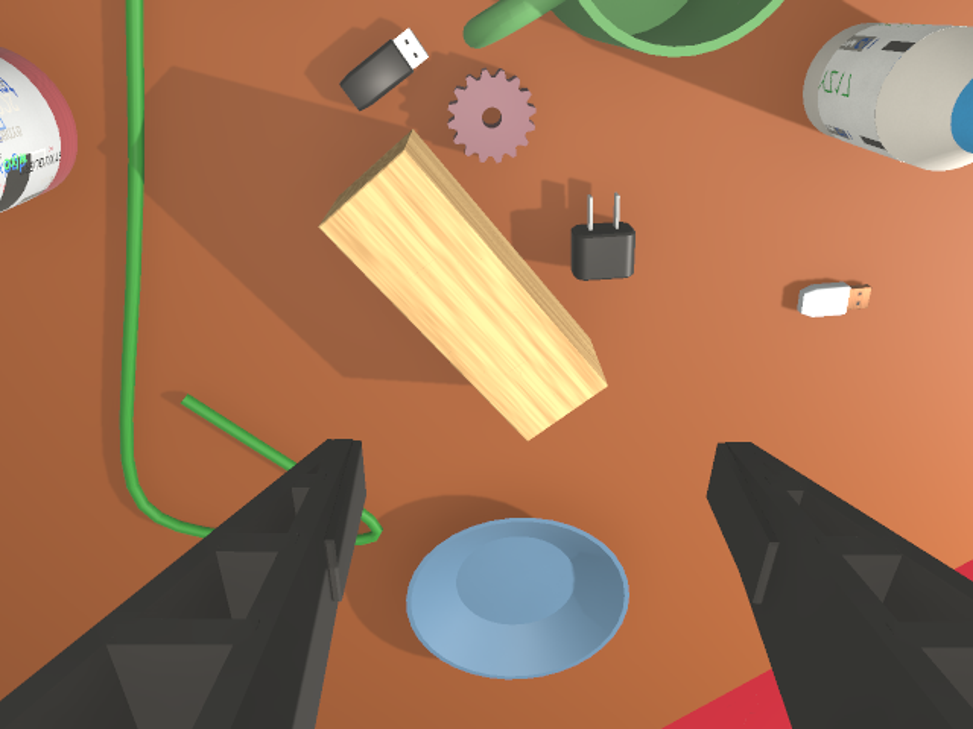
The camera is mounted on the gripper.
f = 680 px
So how far away from us is the bottle at 897,91 in this picture? Tell me briefly. 9.7 in, roughly.
So how far away from us is the plug at 602,248 in this picture? Tell me briefly. 12.8 in, roughly.
So how far away from us is the plug at 383,70 in this picture? Tell me briefly. 11.7 in, roughly.
So how far away from us is the plug at 832,298 in this picture? Tell me briefly. 14.0 in, roughly.
So how far away from us is the gear at 491,97 in this picture? Tell me briefly. 11.8 in, roughly.
So how far away from us is point 215,473 in this picture? Tell me briefly. 15.9 in, roughly.
